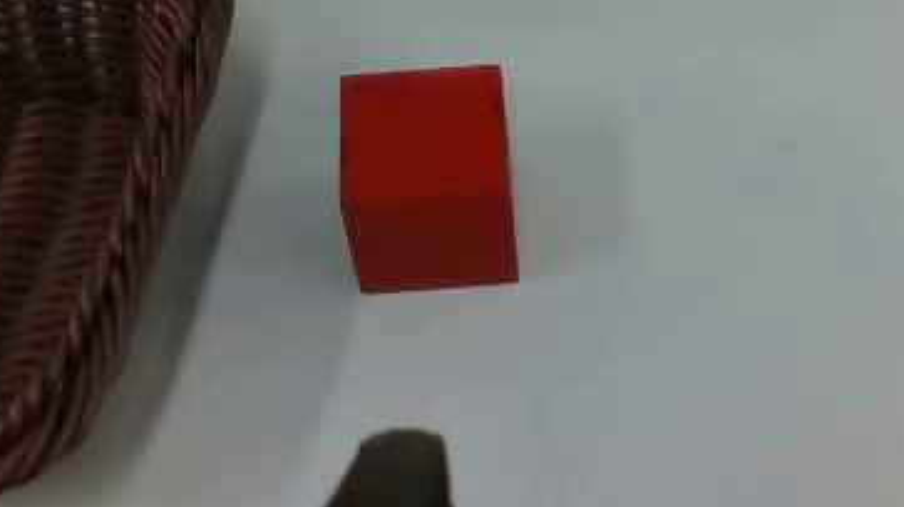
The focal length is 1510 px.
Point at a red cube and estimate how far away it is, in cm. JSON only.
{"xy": [428, 190], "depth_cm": 43.1}
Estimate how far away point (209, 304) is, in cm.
46.8
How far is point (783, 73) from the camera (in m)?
0.517
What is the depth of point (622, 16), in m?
0.538
